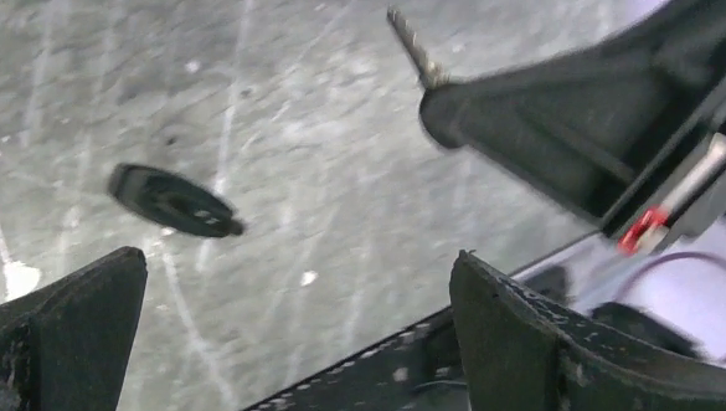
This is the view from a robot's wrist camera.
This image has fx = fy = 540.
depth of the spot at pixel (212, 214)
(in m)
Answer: Roughly 0.289m from the viewpoint.
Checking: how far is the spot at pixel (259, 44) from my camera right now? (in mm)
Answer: Maybe 326mm.
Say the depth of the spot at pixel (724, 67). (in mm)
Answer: Roughly 182mm from the viewpoint.
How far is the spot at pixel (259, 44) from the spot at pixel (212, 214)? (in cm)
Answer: About 11.2cm apart.
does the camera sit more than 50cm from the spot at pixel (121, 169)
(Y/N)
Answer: N
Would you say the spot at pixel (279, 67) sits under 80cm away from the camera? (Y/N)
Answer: Y
